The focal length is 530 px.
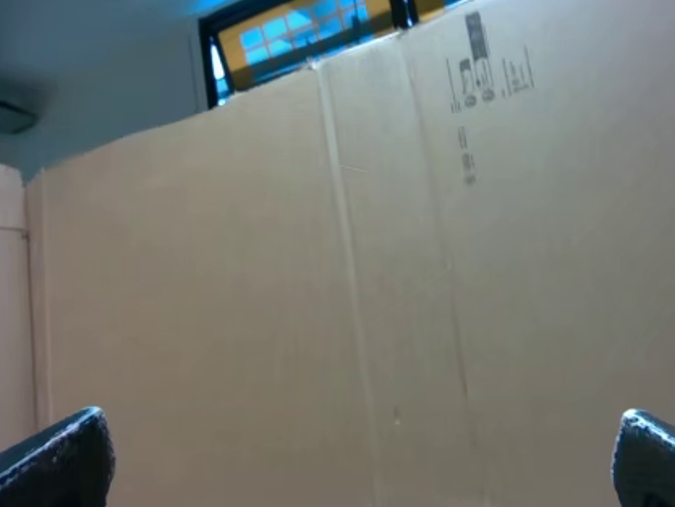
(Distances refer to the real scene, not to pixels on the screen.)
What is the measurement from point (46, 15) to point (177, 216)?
3.184 metres

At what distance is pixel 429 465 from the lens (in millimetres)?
678

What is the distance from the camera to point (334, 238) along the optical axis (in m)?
0.761

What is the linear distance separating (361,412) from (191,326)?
327 millimetres

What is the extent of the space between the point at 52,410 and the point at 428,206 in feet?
2.759

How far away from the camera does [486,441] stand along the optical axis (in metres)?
0.647

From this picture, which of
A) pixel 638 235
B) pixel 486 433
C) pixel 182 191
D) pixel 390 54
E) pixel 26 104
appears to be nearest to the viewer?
pixel 638 235

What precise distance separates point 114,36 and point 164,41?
30.8 cm

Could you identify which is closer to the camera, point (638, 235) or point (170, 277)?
point (638, 235)

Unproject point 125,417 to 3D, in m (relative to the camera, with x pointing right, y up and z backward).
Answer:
(-0.371, -0.287, -0.940)

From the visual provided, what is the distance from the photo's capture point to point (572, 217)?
611 millimetres

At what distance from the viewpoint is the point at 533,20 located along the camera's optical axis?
640 millimetres

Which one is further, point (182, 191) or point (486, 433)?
point (182, 191)

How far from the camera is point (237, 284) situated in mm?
837

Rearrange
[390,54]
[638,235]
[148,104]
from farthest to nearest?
[148,104] > [390,54] > [638,235]

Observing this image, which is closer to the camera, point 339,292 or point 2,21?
point 339,292

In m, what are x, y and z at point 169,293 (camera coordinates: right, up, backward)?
(-0.284, -0.068, -0.905)

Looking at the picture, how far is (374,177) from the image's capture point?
736 millimetres

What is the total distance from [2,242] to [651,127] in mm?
1168

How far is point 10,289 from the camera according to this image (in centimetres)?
109.1

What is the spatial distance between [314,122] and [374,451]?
47.7 centimetres

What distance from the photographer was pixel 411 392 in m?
0.694

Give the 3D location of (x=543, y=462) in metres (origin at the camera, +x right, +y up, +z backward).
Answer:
(0.245, -0.248, -0.614)
